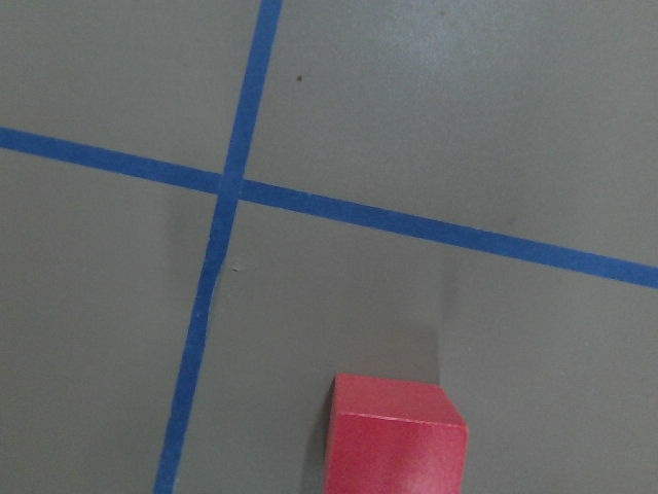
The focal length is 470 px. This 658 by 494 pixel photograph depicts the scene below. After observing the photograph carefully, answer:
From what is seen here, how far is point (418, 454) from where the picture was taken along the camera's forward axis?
0.588ft

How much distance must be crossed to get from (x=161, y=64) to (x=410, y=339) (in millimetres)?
177

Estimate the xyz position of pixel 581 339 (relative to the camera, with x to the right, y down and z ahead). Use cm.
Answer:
(12.1, 4.5, 22.8)

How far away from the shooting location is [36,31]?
22.6cm

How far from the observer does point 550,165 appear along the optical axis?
0.225 m

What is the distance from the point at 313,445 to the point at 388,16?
0.208 metres

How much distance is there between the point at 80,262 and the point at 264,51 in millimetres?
134

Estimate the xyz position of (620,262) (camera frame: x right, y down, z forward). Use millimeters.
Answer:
(139, 8, 226)

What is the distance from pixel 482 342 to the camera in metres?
0.228

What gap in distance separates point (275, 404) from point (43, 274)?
0.129m

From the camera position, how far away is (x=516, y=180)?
0.738 ft

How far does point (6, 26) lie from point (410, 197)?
210 mm

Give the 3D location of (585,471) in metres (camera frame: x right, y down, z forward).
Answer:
(0.125, 0.110, 0.230)

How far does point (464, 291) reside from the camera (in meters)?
0.227

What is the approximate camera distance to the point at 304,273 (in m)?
0.228

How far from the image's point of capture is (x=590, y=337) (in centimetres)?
22.8

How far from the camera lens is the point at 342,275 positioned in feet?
0.747

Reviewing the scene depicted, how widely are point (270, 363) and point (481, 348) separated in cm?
10.2
